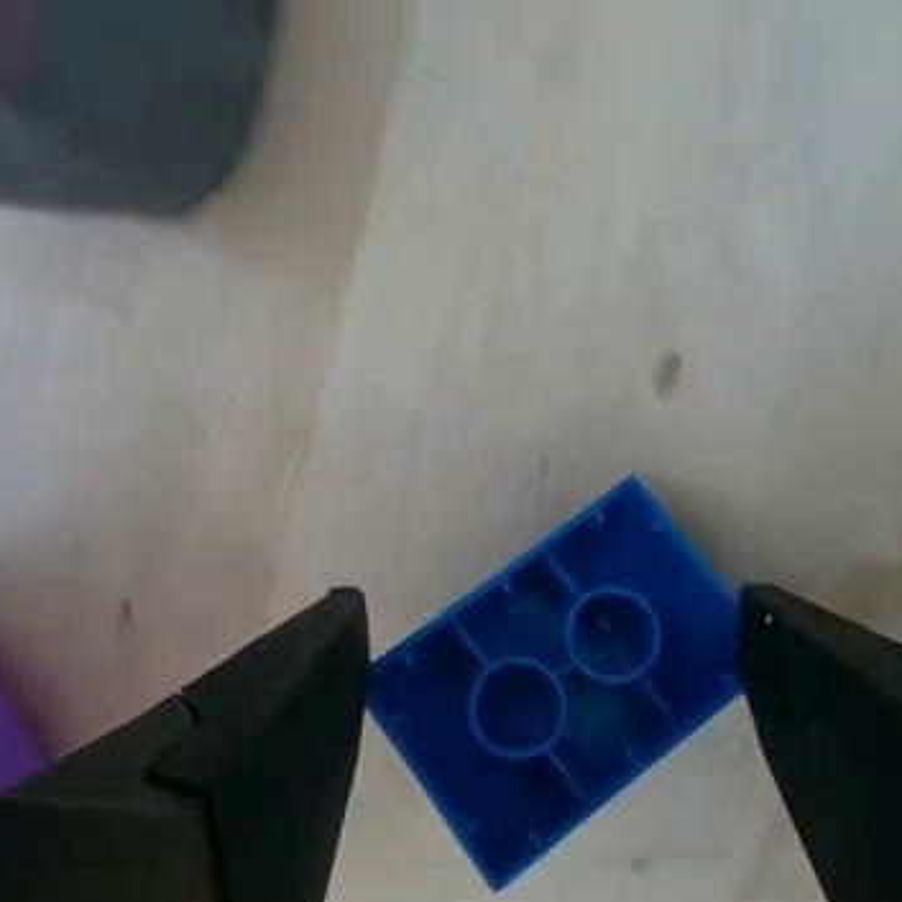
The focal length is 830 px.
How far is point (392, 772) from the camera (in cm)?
13.7
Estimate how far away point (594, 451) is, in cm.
11.7
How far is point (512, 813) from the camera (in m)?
0.103
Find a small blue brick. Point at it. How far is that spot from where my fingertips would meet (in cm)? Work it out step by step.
Where the fingertips would meet: pixel (551, 612), depth ≈ 11.0 cm
Small blue brick: pixel (560, 678), depth ≈ 10.5 cm
Ahead = object depth - fingertip depth = 10.5 - 11.0 = -0.5 cm
Right of the fingertips ≈ 0.1 cm
Down from the fingertips ≈ 0.8 cm
Straight-line distance = sqrt(ahead^2 + right^2 + down^2) = sqrt((-0.5)^2 + 0.1^2 + 0.8^2) = 0.9 cm
